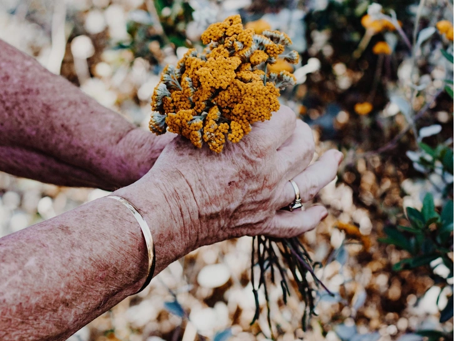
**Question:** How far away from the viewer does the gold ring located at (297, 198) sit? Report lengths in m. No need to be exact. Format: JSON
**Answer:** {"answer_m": 0.38}

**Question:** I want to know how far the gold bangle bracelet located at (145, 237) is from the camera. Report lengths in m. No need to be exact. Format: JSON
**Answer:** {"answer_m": 0.31}

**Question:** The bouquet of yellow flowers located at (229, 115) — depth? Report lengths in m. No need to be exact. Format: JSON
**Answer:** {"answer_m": 0.32}

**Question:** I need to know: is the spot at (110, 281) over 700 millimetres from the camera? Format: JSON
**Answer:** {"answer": false}

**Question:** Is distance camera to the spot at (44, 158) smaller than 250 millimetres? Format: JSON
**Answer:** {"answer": false}

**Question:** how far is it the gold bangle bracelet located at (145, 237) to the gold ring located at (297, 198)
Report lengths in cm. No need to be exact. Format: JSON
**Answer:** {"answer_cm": 13}

